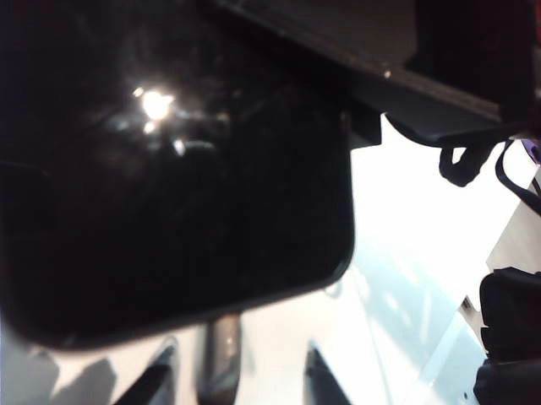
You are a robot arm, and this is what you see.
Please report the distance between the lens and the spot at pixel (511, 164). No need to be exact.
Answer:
around 593 mm
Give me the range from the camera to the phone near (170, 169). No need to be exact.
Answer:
around 75 mm
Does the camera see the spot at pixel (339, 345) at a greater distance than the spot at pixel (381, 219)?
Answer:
no
